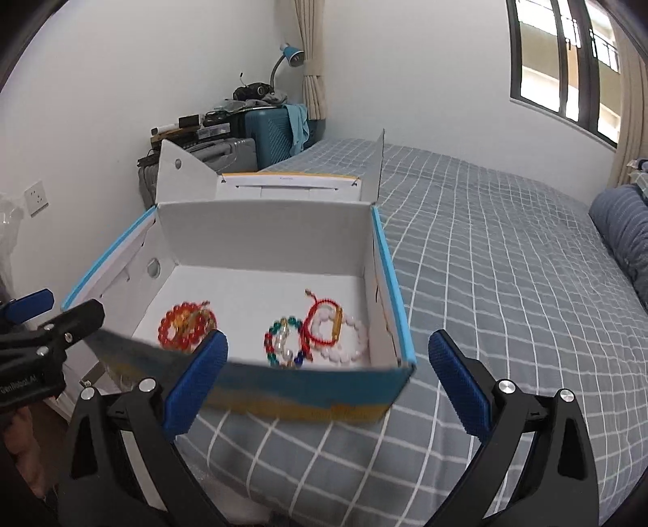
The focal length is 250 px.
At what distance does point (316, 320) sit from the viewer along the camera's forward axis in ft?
1.008

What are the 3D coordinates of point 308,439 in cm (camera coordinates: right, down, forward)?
(-2.0, 16.3, 19.0)

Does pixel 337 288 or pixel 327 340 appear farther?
pixel 337 288

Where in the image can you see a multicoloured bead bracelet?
(283, 340)

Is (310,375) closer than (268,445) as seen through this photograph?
Yes

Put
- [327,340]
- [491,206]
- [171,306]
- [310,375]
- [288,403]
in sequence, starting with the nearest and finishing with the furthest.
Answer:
[310,375]
[288,403]
[327,340]
[171,306]
[491,206]

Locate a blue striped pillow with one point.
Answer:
[624,226]

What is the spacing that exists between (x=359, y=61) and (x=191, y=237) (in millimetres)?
1253

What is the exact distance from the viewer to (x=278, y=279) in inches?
14.70

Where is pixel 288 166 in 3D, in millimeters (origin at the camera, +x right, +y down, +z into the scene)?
(-172, -396, 951)

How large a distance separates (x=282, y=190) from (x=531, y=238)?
0.706m

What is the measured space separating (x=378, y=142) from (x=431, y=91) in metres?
0.984

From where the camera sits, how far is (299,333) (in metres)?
0.291

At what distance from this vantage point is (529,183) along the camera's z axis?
85.1cm

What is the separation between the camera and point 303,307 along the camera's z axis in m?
0.329

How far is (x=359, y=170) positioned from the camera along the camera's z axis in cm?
94.5

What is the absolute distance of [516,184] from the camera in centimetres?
84.5

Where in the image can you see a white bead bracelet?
[348, 340]

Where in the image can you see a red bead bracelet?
(182,324)

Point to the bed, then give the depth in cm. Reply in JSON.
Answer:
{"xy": [506, 264], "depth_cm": 43.8}

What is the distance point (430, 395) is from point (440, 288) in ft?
0.612

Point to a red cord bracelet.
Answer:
[319, 324]

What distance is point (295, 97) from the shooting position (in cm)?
115.1
